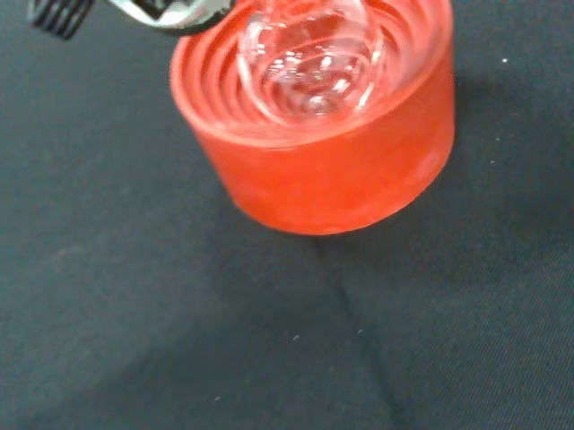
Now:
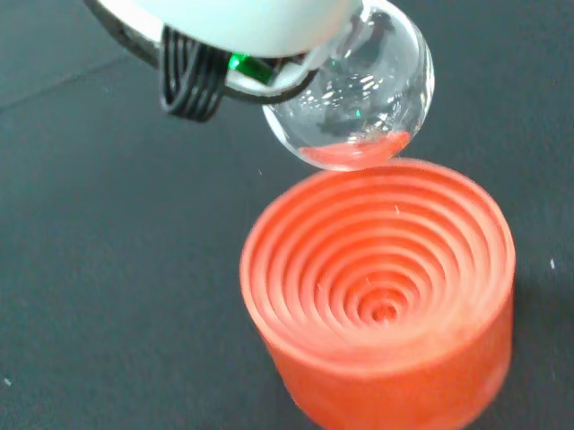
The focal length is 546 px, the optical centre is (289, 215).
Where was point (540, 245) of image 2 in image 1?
[494, 42]
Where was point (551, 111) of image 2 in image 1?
out of view
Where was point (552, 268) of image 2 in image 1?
[504, 64]
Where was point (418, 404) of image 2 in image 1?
[346, 181]
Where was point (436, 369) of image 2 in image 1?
[360, 137]
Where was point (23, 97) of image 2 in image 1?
out of view
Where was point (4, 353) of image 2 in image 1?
out of view
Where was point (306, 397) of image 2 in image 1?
[239, 188]
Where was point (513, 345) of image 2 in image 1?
[455, 138]
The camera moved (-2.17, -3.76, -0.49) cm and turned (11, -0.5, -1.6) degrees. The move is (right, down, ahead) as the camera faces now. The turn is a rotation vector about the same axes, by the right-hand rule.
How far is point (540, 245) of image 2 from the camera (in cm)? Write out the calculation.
In image 1: (494, 42)
Lens distortion: small
With the camera's turn undone = (494, 42) rotated by (-11, 0.5, 1.6) degrees = (494, 157)
Disparity in y = 157 − 245 = -88 px
Pixels from centre = 157 − 215 = -58 px
Depth = (focal length × move down − pixels from centre × move ahead) / disparity = (546 × (-3.76) − (-58) × (-0.49)) / (-88) = (-2052.96 − 28.42) / (-88) = -2081.38 / (-88) = 23.7 cm
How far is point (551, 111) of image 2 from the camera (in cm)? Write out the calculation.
In image 1: out of view, so can't triangulate
Depth by eye ≈ 30.1 cm
